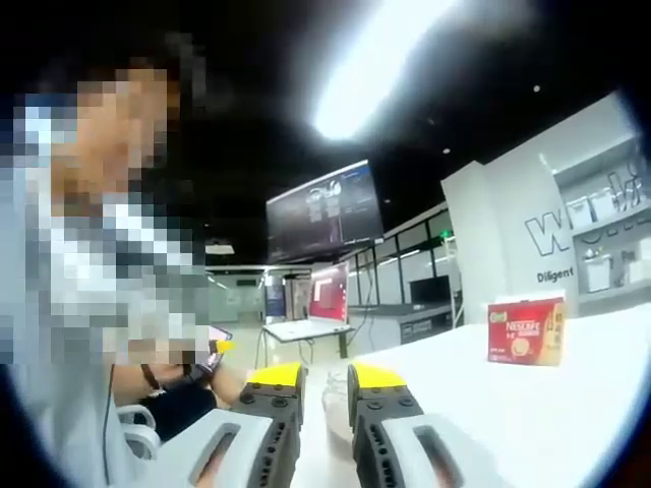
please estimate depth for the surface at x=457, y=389 about 14.0 in
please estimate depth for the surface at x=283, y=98 about 57.3 in
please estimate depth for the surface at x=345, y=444 about 5.4 in
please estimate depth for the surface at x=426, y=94 about 53.6 in
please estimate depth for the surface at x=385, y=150 about 88.0 in
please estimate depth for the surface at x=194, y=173 about 87.7 in
